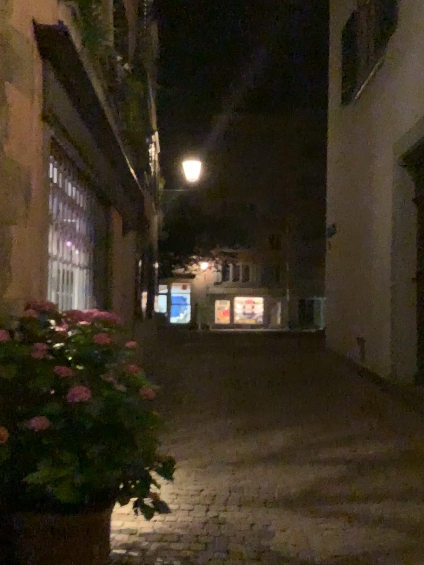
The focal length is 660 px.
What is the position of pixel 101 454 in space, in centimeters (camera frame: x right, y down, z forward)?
(-49, 77, 296)

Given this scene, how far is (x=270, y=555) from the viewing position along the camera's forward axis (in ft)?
11.3

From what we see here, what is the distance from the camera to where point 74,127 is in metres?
4.14

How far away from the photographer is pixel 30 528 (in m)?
2.89

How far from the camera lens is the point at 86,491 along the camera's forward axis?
9.25 feet

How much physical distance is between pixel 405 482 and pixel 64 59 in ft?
11.7

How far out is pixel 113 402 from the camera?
10.1ft

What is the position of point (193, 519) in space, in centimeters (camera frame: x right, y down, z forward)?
(-11, 143, 395)

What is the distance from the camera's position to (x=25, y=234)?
3367 mm

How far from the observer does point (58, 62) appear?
147 inches

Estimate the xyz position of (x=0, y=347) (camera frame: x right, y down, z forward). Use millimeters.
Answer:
(-906, 279, 2856)

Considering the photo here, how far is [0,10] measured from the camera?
120 inches

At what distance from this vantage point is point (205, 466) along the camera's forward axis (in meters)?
4.99
